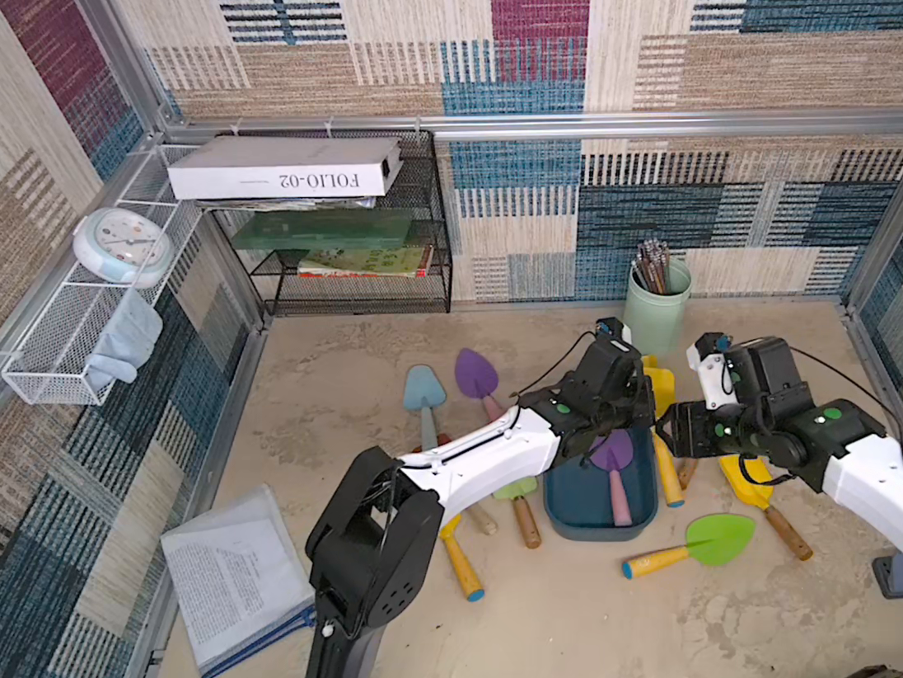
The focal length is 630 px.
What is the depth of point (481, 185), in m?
1.069
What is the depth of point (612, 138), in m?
1.000
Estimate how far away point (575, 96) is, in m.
0.943
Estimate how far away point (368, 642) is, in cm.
58.0
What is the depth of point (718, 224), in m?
1.146
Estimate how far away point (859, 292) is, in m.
1.228
